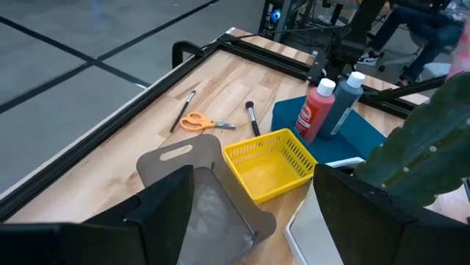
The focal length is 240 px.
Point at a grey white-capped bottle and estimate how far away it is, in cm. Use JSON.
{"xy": [348, 91], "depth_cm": 47.4}
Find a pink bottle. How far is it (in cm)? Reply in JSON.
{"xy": [320, 96], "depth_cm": 43.8}
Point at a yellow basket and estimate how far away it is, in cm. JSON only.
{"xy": [272, 162], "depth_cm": 49.2}
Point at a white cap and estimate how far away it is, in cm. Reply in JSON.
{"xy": [356, 78], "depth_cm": 46.1}
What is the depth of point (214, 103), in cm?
59.7
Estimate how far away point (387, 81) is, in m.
2.603
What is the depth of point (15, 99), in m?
1.682
